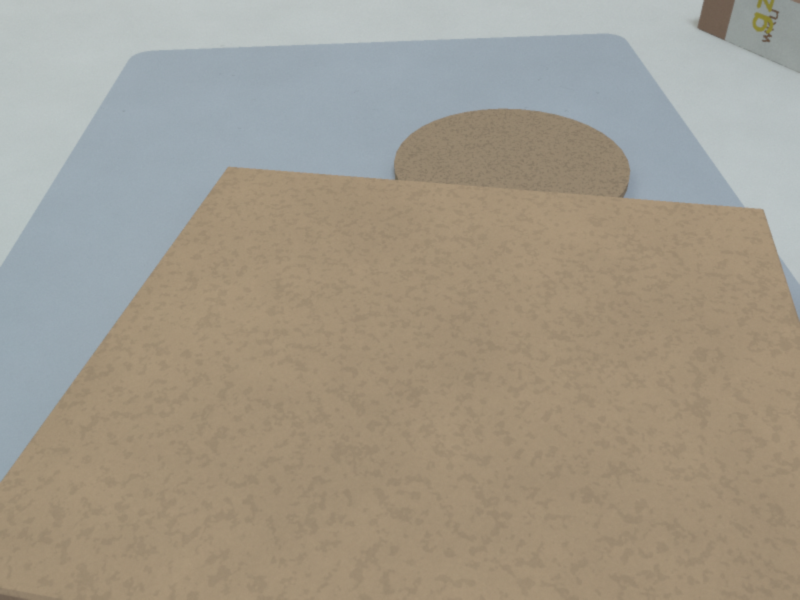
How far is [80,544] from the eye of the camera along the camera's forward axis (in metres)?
0.141

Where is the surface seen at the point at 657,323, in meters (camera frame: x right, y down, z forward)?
(0.064, 0.006, 0.185)

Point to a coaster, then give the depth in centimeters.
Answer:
(514, 154), 28.6 centimeters

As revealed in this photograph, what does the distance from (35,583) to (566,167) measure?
0.217m

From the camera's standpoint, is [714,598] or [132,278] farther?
[132,278]

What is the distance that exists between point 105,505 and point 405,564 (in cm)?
6.1

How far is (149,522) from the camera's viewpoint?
145mm

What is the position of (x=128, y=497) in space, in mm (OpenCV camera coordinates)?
(-55, 40, 149)

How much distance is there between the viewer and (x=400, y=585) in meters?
0.133

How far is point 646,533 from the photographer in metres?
0.140

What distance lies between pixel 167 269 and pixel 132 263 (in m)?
0.045

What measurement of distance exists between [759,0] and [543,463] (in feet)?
0.988

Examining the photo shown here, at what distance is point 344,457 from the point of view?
0.156 metres

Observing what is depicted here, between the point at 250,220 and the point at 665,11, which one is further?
the point at 665,11

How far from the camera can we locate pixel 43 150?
1.009 feet

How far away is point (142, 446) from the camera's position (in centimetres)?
15.9

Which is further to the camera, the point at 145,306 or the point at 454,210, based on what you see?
the point at 454,210

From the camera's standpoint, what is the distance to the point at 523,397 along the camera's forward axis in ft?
0.548
